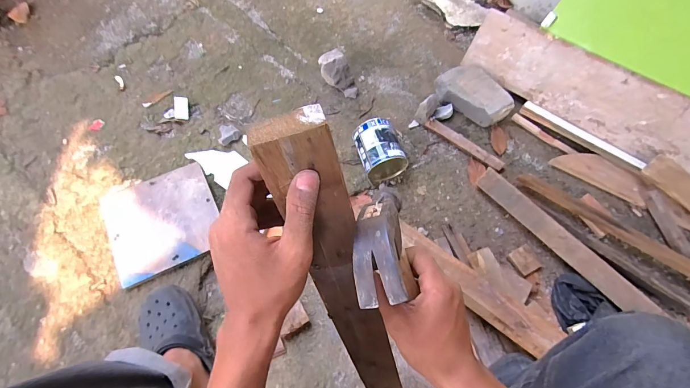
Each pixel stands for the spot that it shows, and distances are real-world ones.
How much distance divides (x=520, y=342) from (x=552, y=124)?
62.8cm

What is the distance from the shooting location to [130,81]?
1.078 meters

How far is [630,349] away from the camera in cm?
31.6

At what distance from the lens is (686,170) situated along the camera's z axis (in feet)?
2.808

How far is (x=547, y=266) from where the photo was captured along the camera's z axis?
2.713 feet

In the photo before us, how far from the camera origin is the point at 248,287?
9.70 inches

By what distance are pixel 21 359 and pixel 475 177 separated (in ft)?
3.682

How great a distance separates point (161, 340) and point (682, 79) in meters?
1.355

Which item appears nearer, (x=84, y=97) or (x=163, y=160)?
(x=163, y=160)

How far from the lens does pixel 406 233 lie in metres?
0.786

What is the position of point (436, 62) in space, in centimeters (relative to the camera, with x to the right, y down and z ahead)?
(29.4, -42.3, 111.7)

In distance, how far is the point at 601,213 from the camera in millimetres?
846

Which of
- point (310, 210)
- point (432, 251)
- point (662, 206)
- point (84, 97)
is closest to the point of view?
point (310, 210)

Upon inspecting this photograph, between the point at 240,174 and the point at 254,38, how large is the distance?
1.064 metres

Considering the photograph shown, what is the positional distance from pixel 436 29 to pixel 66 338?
4.354 feet

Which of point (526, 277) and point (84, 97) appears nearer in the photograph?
point (526, 277)

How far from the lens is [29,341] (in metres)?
0.748

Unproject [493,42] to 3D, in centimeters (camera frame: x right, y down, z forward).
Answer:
(42.9, -43.8, 100.3)

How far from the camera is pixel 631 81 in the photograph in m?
0.874

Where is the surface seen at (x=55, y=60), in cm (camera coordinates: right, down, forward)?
(-95.5, -44.2, 114.1)

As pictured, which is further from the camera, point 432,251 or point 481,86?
point 481,86

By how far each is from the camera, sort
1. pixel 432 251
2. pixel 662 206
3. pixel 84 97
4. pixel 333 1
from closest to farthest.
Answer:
pixel 432 251 < pixel 662 206 < pixel 84 97 < pixel 333 1

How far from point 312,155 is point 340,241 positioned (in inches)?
3.86
